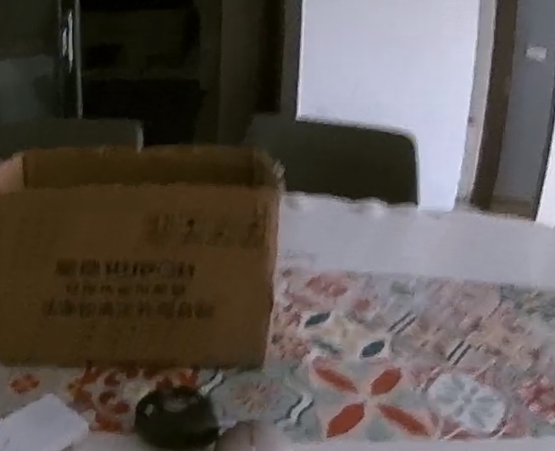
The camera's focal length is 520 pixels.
Question: ok so the open cardboard box near x=129, y=269 and the white flat block near x=27, y=434, which one is further away from the camera in this shot
Answer: The open cardboard box.

Question: Looking at this photo, what's the depth of the point at x=202, y=141? Roughly is fine. Write numbers in words.
Answer: Seventy-six inches.

Question: Work out how much farther the point at x=322, y=52 lies from the camera than the point at x=15, y=277 does. Roughly is fine. Write numbers in words.
Answer: Fifty inches.

Question: Judging by depth only, is the point at x=545, y=433 nearer to the viewer than the point at x=502, y=281?
Answer: Yes.

Question: Give me the range from the camera to the point at x=374, y=433. Roughly is fine. Write numbers in words.
Answer: Fourteen inches.

